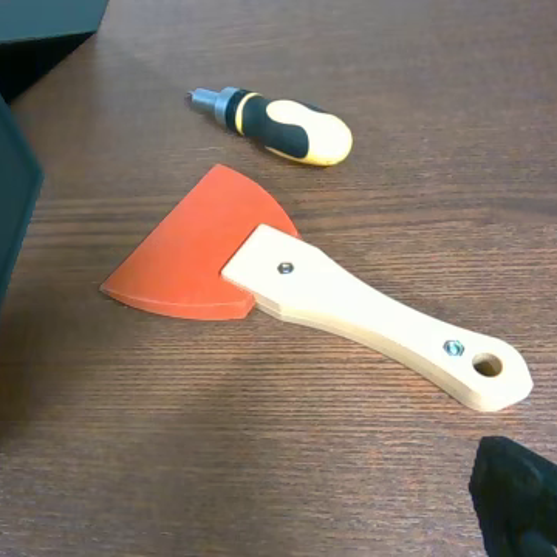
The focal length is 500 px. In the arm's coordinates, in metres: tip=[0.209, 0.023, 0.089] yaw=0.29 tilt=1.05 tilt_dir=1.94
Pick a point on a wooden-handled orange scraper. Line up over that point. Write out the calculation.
Wooden-handled orange scraper: at (225, 260)
Where the gripper would land: (268, 542)
Gap right in the picture ≈ -0.016 m
Gap up in the picture ≈ 0.118 m
Picture right, in the arm's axes = (cos(yaw), sin(yaw)) = (cos(0.29), sin(0.29)) = (0.958, 0.286)
Picture up, in the arm's axes = (-sin(yaw), cos(yaw)) = (-0.286, 0.958)
Move = gap right × picture right + gap up × picture up = -0.016 × (0.958, 0.286) + 0.118 × (-0.286, 0.958) = (-0.049, 0.108) m
New position = tip + move = (0.209, 0.023) + (-0.049, 0.108) = (0.160, 0.131) m
Distance to move = √((-0.049)² + 0.108²) = 0.119 m
Lined up already (within 0.02 m)? 0.119 ≥ 0.02, so no
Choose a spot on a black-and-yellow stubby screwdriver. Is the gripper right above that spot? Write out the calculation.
Black-and-yellow stubby screwdriver: at (304, 133)
Where the gripper would land: (268, 542)
Gap right in the picture ≈ 0.026 m
Gap up in the picture ≈ 0.185 m
Picture right, in the arm's axes = (cos(yaw), sin(yaw)) = (cos(0.29), sin(0.29)) = (0.958, 0.286)
Picture up, in the arm's axes = (-sin(yaw), cos(yaw)) = (-0.286, 0.958)
Move = gap right × picture right + gap up × picture up = 0.026 × (0.958, 0.286) + 0.185 × (-0.286, 0.958) = (-0.028, 0.185) m
New position = tip + move = (0.209, 0.023) + (-0.028, 0.185) = (0.181, 0.208) m
Distance to move = √((-0.028)² + 0.185²) = 0.187 m
Lined up (within 0.02 m)? 0.187 ≥ 0.02, so no
